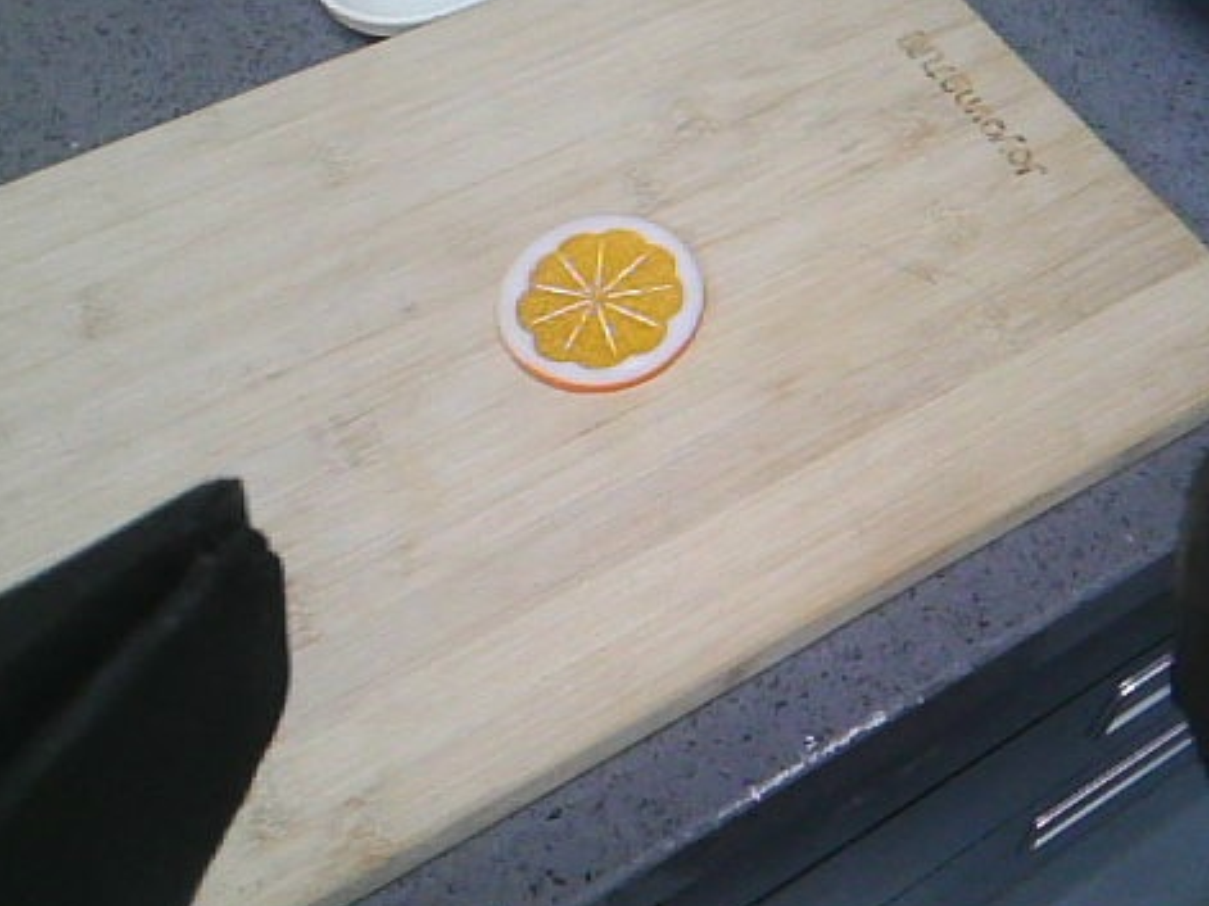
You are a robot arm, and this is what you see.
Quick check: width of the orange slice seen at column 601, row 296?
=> About 5.6 cm
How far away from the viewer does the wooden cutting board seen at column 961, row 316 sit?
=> About 34.6 cm
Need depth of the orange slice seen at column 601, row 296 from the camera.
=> About 34.9 cm
